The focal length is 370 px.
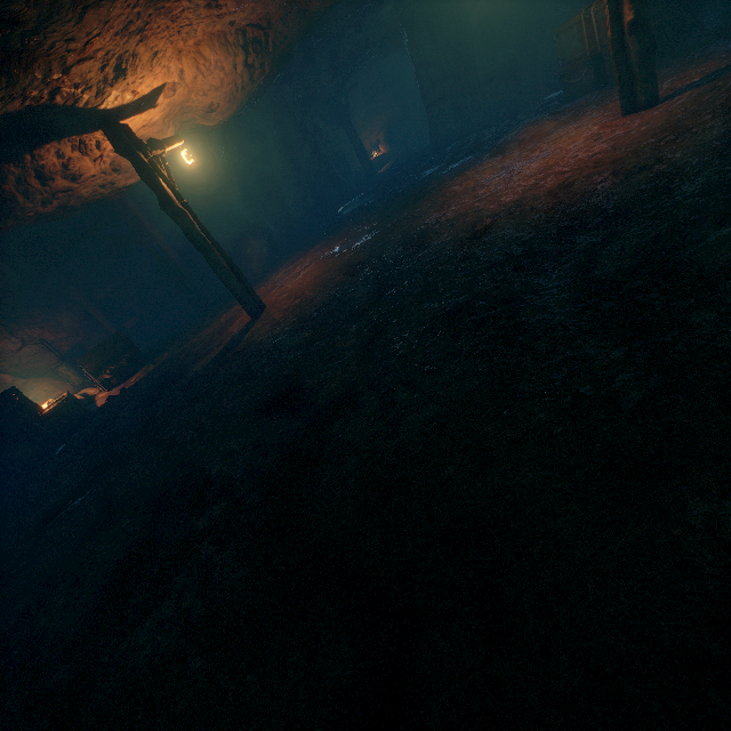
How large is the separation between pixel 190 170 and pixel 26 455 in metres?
9.90

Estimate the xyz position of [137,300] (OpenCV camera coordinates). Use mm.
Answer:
(-8489, -2404, 13617)

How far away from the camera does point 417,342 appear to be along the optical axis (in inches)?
169

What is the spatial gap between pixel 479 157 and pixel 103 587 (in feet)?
40.4

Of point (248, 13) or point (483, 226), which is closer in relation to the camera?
point (483, 226)

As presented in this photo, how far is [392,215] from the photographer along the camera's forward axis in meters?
10.2

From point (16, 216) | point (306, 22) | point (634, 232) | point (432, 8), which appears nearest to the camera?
point (634, 232)

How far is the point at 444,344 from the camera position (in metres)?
3.97

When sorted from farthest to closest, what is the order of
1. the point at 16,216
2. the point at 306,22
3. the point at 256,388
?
the point at 306,22
the point at 16,216
the point at 256,388

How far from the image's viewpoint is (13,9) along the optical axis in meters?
3.63

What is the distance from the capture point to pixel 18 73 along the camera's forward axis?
4.64 meters

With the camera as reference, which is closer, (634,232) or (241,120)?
(634,232)

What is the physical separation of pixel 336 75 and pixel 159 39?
11509 millimetres

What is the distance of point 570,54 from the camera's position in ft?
30.5

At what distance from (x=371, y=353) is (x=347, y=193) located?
50.2ft

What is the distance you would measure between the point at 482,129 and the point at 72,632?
55.2 feet

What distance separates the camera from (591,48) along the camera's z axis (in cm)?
884

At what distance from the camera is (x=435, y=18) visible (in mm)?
12734

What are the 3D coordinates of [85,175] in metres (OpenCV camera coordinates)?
(-6.59, -4.47, 8.59)

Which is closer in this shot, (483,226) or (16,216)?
(483,226)

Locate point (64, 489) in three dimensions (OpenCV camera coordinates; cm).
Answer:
(-535, 220, 650)

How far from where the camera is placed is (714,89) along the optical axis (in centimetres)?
559

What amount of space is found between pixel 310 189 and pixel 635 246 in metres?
16.5
